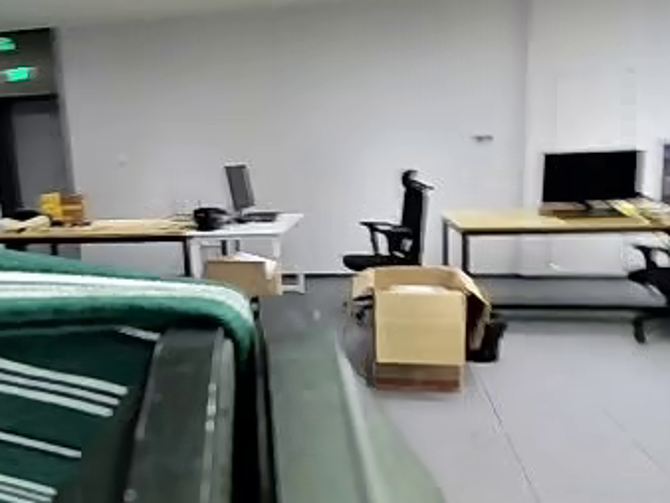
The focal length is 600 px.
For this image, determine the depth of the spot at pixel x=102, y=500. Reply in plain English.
Estimated at 0.059m.
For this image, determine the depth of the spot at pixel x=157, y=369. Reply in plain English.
Estimated at 0.074m.
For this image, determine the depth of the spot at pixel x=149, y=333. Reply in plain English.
Estimated at 0.095m.
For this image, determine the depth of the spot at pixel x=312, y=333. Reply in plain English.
Estimated at 0.084m.
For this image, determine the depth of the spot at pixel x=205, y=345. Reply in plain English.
Estimated at 0.079m.
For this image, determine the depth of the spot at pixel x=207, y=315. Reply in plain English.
Estimated at 0.087m.
